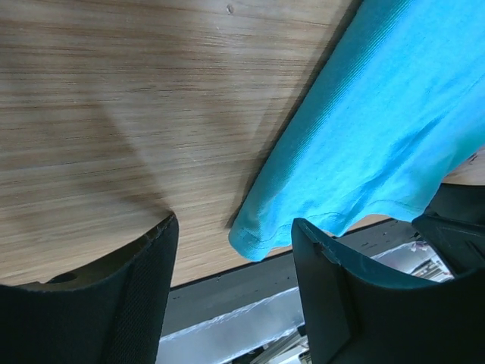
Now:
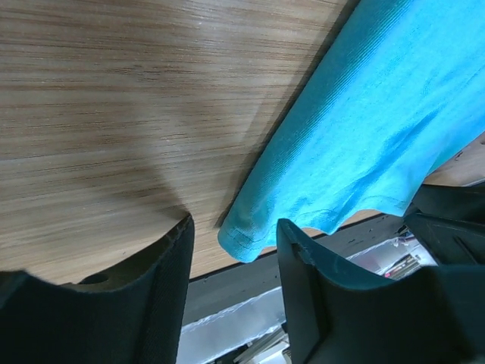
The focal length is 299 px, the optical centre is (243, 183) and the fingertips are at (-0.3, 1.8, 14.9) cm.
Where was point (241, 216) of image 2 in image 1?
[249, 217]
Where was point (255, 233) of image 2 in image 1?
[262, 233]
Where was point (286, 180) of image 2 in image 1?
[291, 183]
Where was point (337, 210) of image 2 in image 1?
[345, 213]
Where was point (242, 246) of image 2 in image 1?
[250, 245]
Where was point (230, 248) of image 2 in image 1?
[240, 248]
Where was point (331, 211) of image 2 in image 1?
[339, 214]
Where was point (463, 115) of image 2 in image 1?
[471, 120]
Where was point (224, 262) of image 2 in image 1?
[236, 261]
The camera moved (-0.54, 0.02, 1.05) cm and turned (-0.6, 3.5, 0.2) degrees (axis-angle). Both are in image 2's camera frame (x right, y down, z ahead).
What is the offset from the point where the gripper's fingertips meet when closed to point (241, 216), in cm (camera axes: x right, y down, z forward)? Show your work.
In image 1: (249, 217)
Lens distortion: small
Without the rotation = (249, 217) rotated by (0.6, -3.5, -0.2) degrees = (231, 214)
Shift in x = 231 - 241 = -10 px
Pixels from centre = 231 - 243 = -12 px
Depth = (focal length · move right - pixels from centre · move ahead) / shift = (299 · (-0.54) - (-12) · 1.05) / (-10) = (-161.46 - (-12.6)) / (-10) = -148.86 / (-10) = 14.9 cm
Right of the camera = (x - centre x) · depth / focal length = (241 - 243) · 14.9 / 299 = -0.1 cm
Down from the camera = (y - centre y) · depth / focal length = (216 - 183) · 14.9 / 299 = 1.6 cm
Offset = (right, down, depth) - fingertips = (-0.1, 1.6, 14.9) - (-0.3, 1.8, 14.9) = (0.2, -0.2, 0.0) cm
Is that point where the fingertips would close? yes
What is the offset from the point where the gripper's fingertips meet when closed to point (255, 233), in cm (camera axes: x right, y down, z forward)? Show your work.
In image 1: (262, 233)
Lens distortion: small
Without the rotation = (262, 233) rotated by (0.6, -3.5, -0.2) degrees = (244, 230)
Shift in x = 244 - 255 = -11 px
Pixels from centre = 244 - 243 = 1 px
Depth = (focal length · move right - pixels from centre · move ahead) / shift = (299 · (-0.54) - 1 · 1.05) / (-11) = (-161.46 - 1.05) / (-11) = -162.51 / (-11) = 14.8 cm
Right of the camera = (x - centre x) · depth / focal length = (255 - 243) · 14.8 / 299 = 0.6 cm
Down from the camera = (y - centre y) · depth / focal length = (233 - 183) · 14.8 / 299 = 2.5 cm
Offset = (right, down, depth) - fingertips = (0.6, 2.5, 14.8) - (-0.3, 1.8, 14.9) = (0.9, 0.7, -0.1) cm
Is that point where the fingertips would close? yes
